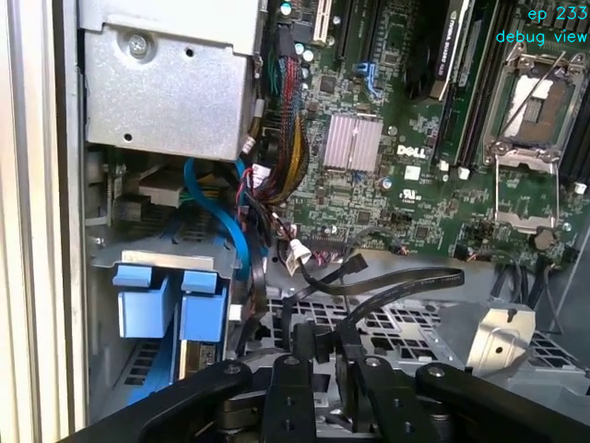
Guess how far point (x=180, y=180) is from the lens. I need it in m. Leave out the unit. 0.234
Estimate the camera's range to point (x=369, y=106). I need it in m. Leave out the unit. 0.295
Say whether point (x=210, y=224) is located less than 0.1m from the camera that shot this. no
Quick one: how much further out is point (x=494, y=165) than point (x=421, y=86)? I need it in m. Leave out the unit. 0.075
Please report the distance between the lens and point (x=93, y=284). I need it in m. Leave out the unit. 0.180
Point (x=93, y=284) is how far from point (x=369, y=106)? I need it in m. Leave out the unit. 0.234
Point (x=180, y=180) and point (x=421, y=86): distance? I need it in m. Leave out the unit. 0.170
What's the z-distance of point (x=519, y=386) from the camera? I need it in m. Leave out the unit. 0.296
